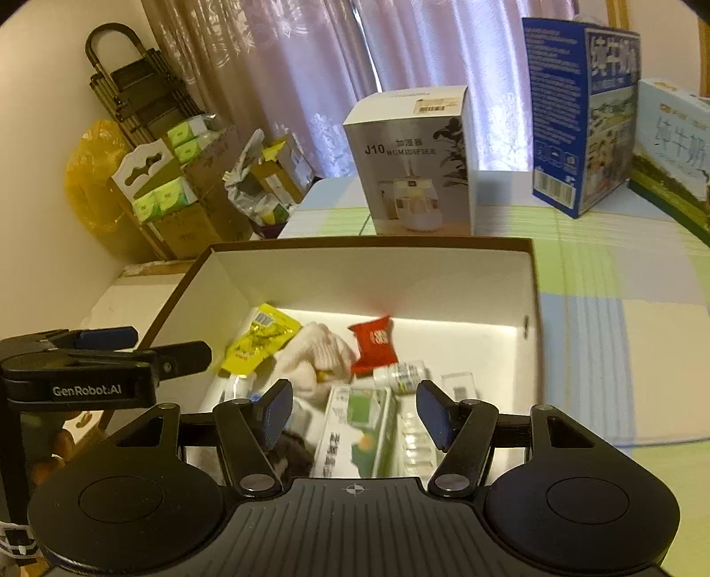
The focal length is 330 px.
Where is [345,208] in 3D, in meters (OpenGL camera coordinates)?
(-0.014, 0.167, -0.544)

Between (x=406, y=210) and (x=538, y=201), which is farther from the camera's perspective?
(x=538, y=201)

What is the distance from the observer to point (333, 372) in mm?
307

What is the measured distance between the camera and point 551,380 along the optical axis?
0.888ft

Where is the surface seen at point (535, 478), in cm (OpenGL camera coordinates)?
(3.7, -3.5, -5.4)

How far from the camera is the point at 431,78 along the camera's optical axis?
1.075 meters

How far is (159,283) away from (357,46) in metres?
1.209

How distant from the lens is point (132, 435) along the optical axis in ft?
0.222

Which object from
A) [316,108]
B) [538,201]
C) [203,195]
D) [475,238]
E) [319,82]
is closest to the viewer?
[475,238]

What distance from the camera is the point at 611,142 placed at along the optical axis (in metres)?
0.326

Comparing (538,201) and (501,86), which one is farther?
(501,86)

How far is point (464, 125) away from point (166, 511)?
36.8 centimetres

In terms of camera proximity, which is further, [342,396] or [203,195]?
[203,195]

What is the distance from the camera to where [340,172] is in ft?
5.085

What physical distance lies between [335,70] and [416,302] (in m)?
1.303

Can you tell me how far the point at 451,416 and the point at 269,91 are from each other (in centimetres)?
164.7

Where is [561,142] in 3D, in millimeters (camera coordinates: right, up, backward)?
(273, 218, -336)

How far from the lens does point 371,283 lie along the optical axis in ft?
1.077

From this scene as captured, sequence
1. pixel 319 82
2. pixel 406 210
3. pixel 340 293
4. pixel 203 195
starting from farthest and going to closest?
pixel 319 82 → pixel 203 195 → pixel 406 210 → pixel 340 293

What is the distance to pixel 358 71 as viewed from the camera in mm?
1111

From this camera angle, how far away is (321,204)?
0.575m

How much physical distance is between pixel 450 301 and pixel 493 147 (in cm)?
123.6

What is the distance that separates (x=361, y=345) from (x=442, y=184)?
0.202m
